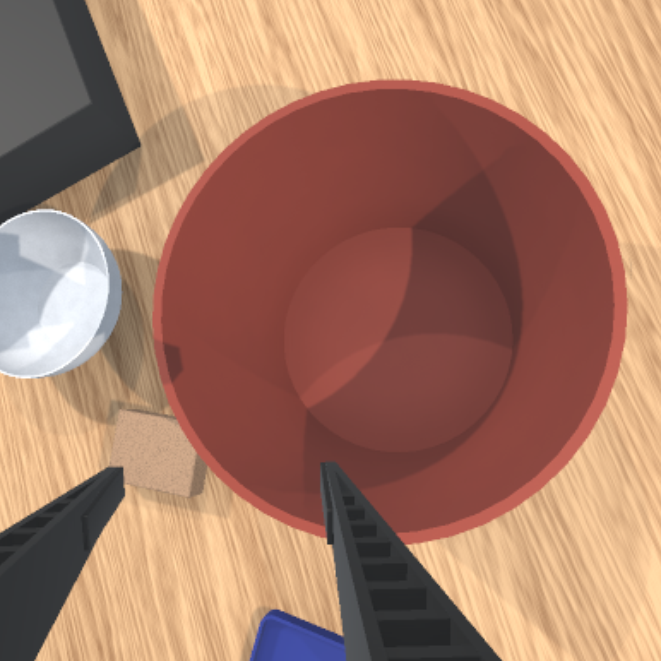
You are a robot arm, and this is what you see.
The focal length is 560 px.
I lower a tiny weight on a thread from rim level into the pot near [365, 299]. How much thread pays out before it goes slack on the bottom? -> approximately 133 millimetres
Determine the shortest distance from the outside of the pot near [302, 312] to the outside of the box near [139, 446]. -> approximately 53 millimetres
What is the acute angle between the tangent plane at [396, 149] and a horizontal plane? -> approximately 82°
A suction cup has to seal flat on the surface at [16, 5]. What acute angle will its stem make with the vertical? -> approximately 0°
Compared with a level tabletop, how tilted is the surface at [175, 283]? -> approximately 86°
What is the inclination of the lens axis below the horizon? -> approximately 77°
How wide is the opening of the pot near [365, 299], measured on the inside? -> approximately 188 millimetres
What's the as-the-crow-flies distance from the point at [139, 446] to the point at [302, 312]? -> approximately 141 millimetres
